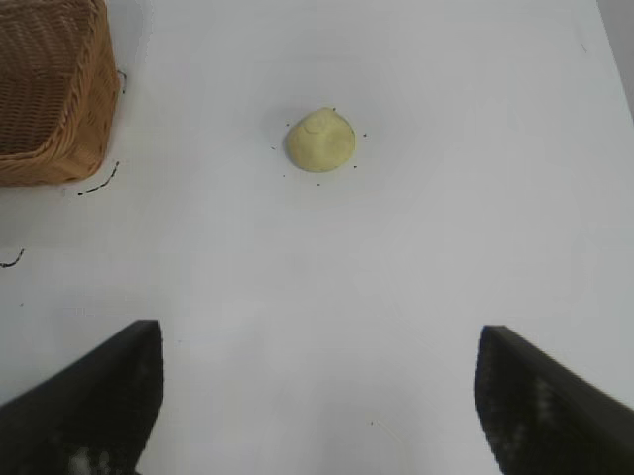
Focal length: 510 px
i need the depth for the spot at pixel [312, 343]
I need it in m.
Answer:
About 0.402 m.
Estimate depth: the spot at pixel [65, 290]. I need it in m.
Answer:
About 0.437 m.
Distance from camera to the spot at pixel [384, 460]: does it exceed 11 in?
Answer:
Yes.
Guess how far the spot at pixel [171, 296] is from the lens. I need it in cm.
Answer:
About 42.8 cm.
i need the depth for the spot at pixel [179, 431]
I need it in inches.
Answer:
About 15.1 in.
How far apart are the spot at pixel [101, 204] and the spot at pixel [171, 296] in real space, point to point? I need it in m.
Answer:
About 0.118 m.
